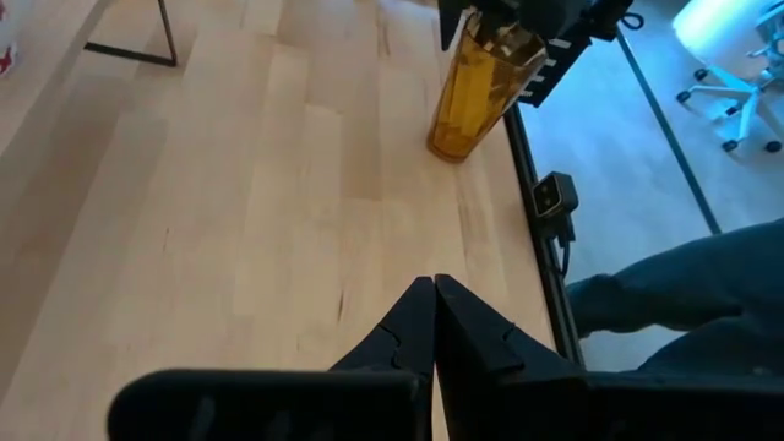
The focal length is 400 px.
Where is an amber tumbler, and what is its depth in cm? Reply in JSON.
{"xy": [499, 59], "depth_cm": 38.8}
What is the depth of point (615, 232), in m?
1.703
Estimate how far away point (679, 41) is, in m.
2.928
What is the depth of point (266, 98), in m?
0.492
